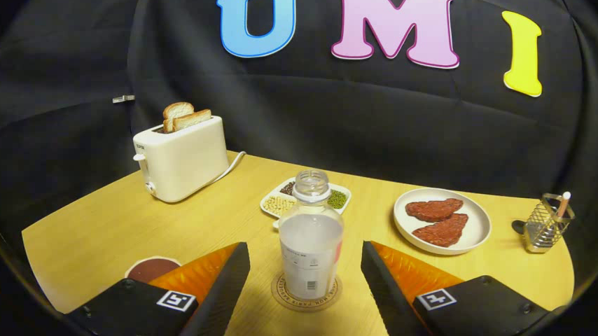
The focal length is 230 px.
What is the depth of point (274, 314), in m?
0.198
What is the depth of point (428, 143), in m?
0.556
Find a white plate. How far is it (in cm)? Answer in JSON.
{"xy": [476, 231], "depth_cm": 30.1}
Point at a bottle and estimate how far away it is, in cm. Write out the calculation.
Pixel: (311, 224)
Edge pixels: (279, 234), (342, 234)
Apparent size = 342 - 279 = 63 px
True size ≈ 4.8 cm
Depth = focal length * true size / apparent size = 230 * 4.8 / 63 = 17.5 cm
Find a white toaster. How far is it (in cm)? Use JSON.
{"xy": [181, 157], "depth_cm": 41.6}
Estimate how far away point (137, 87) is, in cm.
79.2
